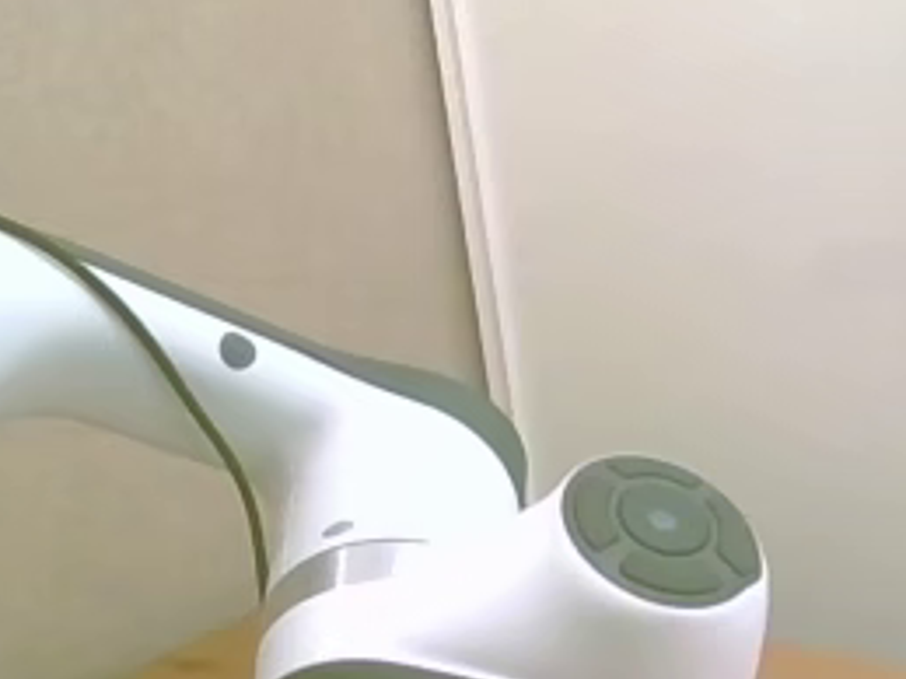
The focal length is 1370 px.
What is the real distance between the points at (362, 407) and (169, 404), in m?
0.07
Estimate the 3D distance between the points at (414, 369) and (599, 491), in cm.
12.1
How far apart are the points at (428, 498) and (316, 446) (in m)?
0.06
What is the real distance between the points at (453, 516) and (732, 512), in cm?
10.0
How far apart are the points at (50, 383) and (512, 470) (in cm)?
17.4
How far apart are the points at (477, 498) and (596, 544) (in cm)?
8.1
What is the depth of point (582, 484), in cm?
45.4
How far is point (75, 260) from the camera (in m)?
0.47
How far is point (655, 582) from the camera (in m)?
0.43
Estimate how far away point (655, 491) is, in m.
0.46
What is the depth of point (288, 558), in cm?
48.9
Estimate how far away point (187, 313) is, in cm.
48.8
